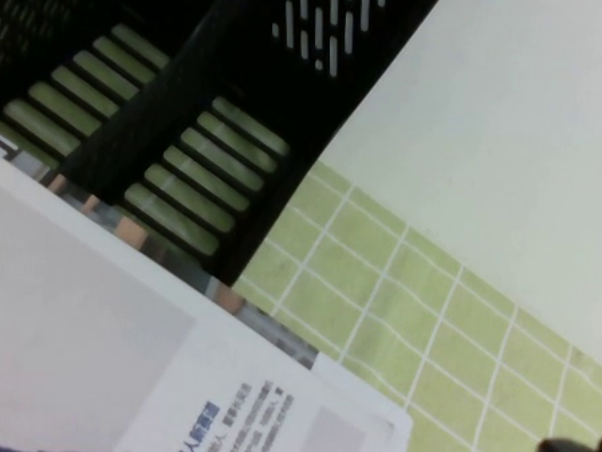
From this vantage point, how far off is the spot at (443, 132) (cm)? 50.2 centimetres.
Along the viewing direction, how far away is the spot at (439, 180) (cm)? 52.4 centimetres.
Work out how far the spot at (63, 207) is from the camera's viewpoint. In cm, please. 25.8 centimetres.
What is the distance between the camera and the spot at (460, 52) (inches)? 18.5 inches.
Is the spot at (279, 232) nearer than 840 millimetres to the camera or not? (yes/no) Yes.
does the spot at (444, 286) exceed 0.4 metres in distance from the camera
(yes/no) Yes.
